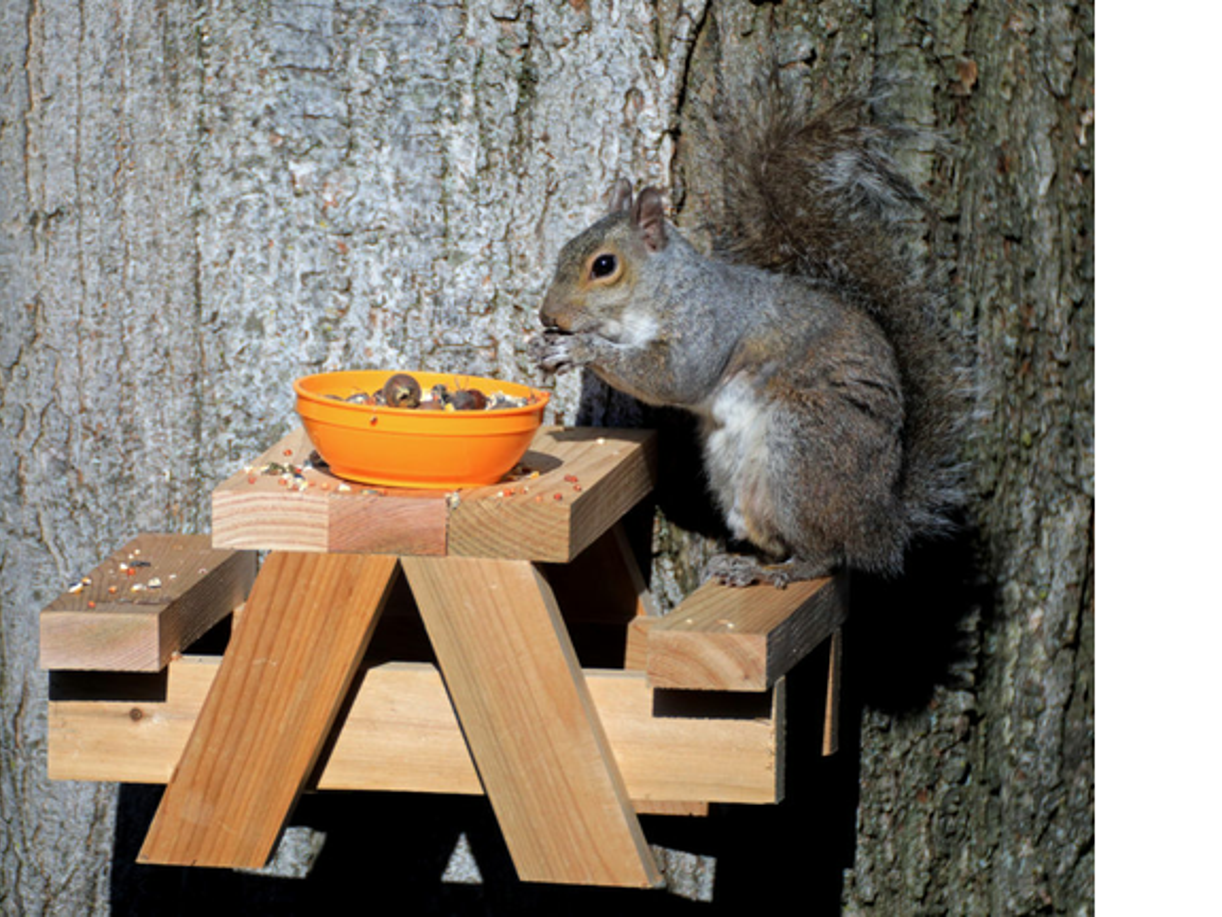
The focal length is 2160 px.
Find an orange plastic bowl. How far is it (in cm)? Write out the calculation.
Position in the image: (416, 431)
Opposite edges: (300, 419), (531, 440)
Apparent size = √((531 - 300)² + (440 - 419)²) = 232 px
True size ≈ 10.7 cm
Distance from the camera = focal length × true size / apparent size = 2160 × 10.7 / 232 = 99.6 cm
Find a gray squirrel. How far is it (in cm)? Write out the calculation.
Position in the image: (783, 340)
Opposite edges: (724, 119), (885, 574)
Apparent size = √((885 - 724)² + (574 - 119)²) = 483 px
True size ≈ 25.0 cm
Distance from the camera = focal length × true size / apparent size = 2160 × 25.0 / 483 = 111.8 cm
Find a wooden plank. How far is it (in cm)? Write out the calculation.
Position in the image: (429, 739)
Opposite edges: (54, 727), (773, 752)
Apparent size = √((773 - 54)² + (752 - 727)²) = 719 px
True size ≈ 33.8 cm
Distance from the camera = focal length × true size / apparent size = 2160 × 33.8 / 719 = 101.5 cm
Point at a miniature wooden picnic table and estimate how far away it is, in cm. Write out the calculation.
Position in the image: (469, 650)
Opposite edges: (43, 663), (832, 650)
Apparent size = √((832 - 43)² + (663 - 650)²) = 789 px
True size ≈ 36.0 cm
Distance from the camera = focal length × true size / apparent size = 2160 × 36.0 / 789 = 98.6 cm
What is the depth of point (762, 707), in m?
0.997
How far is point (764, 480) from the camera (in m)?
1.112
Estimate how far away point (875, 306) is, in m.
1.152
